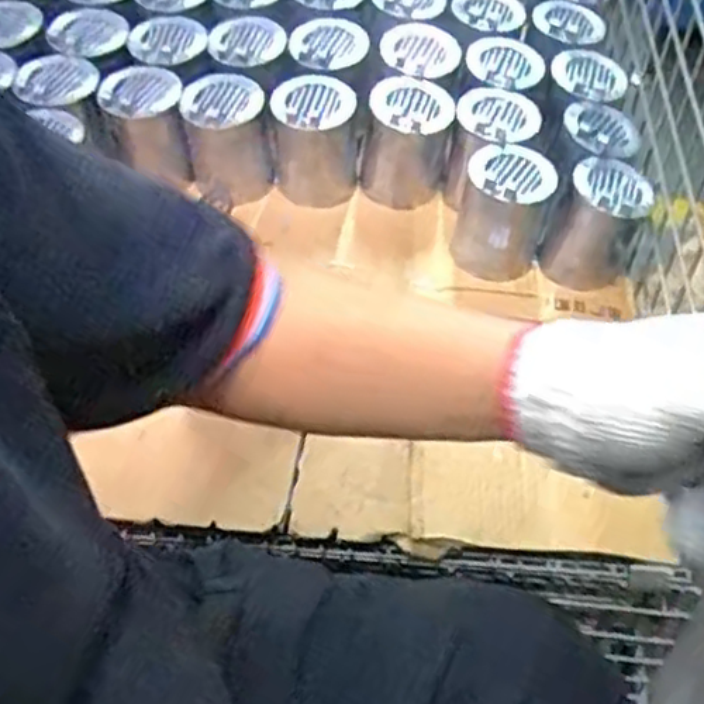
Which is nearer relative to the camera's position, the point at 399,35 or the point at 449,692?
the point at 449,692

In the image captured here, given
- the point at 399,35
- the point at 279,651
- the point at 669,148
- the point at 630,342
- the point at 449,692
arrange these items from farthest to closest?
1. the point at 399,35
2. the point at 669,148
3. the point at 449,692
4. the point at 279,651
5. the point at 630,342

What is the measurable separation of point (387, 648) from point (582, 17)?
0.783 metres

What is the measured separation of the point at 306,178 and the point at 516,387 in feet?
2.162

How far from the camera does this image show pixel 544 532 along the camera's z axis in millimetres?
780

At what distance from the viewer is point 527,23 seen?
1070mm

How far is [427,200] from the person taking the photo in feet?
3.364

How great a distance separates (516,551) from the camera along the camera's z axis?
0.785 meters

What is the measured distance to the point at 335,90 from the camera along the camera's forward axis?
3.174 feet

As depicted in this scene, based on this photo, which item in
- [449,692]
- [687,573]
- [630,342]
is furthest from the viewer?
[687,573]

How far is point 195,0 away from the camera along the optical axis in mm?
1094

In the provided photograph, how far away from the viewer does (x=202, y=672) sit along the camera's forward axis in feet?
1.546

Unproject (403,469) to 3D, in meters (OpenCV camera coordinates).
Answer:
(0.047, 0.107, 0.820)

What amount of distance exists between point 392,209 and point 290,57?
0.200m

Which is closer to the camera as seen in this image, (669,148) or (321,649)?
(321,649)

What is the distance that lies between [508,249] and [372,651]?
1.559 feet

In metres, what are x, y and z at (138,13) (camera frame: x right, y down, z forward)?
(-0.248, -0.394, 1.068)

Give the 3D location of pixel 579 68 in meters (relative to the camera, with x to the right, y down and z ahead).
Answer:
(0.259, -0.324, 1.018)

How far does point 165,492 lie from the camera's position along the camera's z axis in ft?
2.628

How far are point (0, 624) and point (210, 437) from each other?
0.491m

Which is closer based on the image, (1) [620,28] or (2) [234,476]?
(2) [234,476]

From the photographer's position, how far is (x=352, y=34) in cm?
102.1

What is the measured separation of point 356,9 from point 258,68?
5.87 inches
